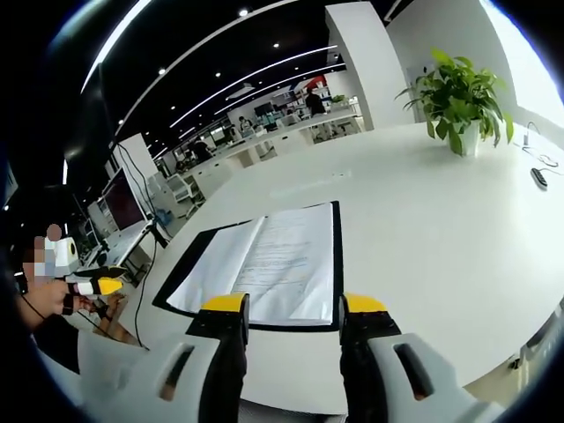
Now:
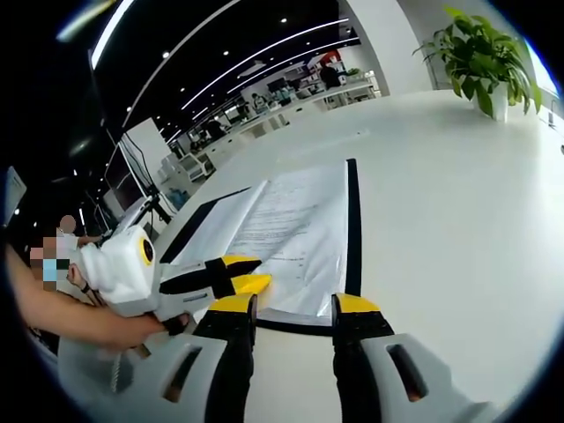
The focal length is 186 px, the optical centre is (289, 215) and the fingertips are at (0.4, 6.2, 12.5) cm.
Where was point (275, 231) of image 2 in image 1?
[276, 260]
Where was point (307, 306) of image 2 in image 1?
[309, 312]
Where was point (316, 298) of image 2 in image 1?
[317, 306]
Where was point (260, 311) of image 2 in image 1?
[271, 319]
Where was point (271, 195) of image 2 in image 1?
[270, 230]
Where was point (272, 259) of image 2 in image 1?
[279, 284]
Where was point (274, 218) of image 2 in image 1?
[274, 249]
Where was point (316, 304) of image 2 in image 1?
[318, 311]
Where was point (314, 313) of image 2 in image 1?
[317, 317]
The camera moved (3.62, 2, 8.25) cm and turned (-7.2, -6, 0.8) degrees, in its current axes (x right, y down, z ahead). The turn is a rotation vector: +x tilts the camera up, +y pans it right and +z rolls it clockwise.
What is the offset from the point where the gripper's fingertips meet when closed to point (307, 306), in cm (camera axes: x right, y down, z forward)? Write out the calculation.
In image 1: (309, 312)
Lens distortion: small
Without the rotation = (309, 312) rotated by (7.2, 6, -0.8) degrees = (329, 285)
Parallax in x = 329 - 307 = 22 px
Pixels from centre = 329 - 289 = 40 px
Depth = (focal length × move right - pixels from centre × move ahead) / parallax = (186 × 3.62 - 40 × 8.25) / 22 = (673.32 - 330) / 22 = 343.32 / 22 = 15.6 cm
Right of the camera ≈ 1.6 cm
Down from the camera ≈ 8.3 cm
From the fingertips = (right, down, depth) - fingertips = (1.6, 8.3, 15.6) - (0.4, 6.2, 12.5) = (1.2, 2.1, 3.1) cm
Between the fingers? no
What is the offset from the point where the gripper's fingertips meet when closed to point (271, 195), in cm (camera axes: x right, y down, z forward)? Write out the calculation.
In image 1: (270, 230)
Lens distortion: small
Without the rotation = (270, 230) rotated by (7.2, 6, -0.8) degrees = (290, 207)
Parallax in x = 290 - 271 = 19 px
Pixels from centre = 290 - 289 = 1 px
Depth = (focal length × move right - pixels from centre × move ahead) / parallax = (186 × 3.62 - 1 × 8.25) / 19 = (673.32 - 8.25) / 19 = 665.07 / 19 = 35.0 cm
Right of the camera = (x - centre x) × depth / focal length = (271 - 289) × 35.0 / 186 = -3.4 cm
Down from the camera = (y - centre y) × depth / focal length = (195 - 215) × 35.0 / 186 = -3.8 cm
From the fingertips = (right, down, depth) - fingertips = (-3.4, -3.8, 35.0) - (0.4, 6.2, 12.5) = (-3.8, -10.0, 22.5) cm
Between the fingers? no
